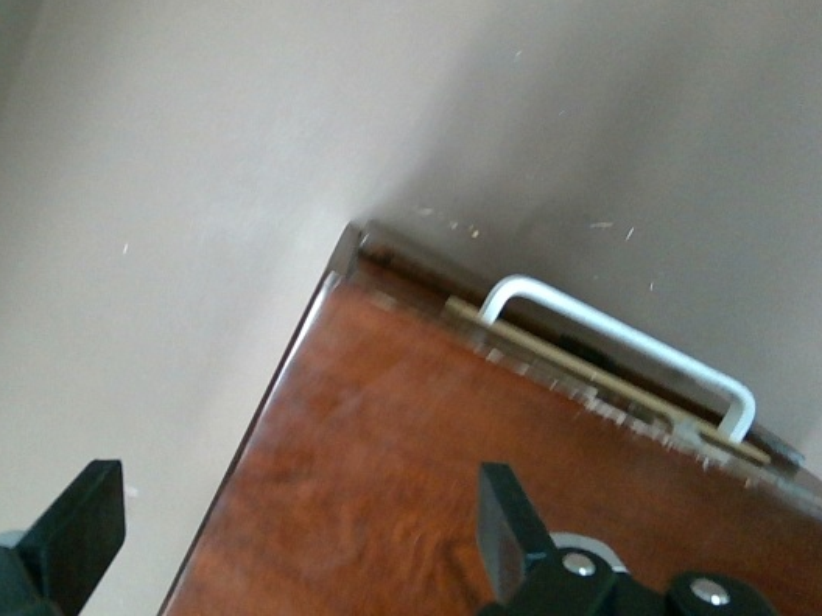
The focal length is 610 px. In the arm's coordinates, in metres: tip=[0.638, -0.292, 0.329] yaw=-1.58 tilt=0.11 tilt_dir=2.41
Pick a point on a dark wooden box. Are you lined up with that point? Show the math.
Dark wooden box: at (427, 444)
Where the gripper would land: (337, 334)
Gap right in the image ~ 0.043 m
Gap up in the image ~ -0.056 m
Image right, in the arm's axes = (cos(yaw), sin(yaw)) = (cos(-1.58), sin(-1.58)) = (-0.009, -1.000)
Image up, in the arm's axes = (-sin(yaw), cos(yaw)) = (1.000, -0.009)
Move = gap right * image right + gap up * image up = 0.043 * (-0.009, -1.000) + (-0.056) * (1.000, -0.009) = (-0.056, -0.042) m
New position = tip + move = (0.638, -0.292) + (-0.056, -0.042) = (0.582, -0.334) m
Distance to move = sqrt((-0.056)**2 + (-0.042)**2) = 0.070 m
Lined up (within 0.02 m)? 0.070 >= 0.02, so no
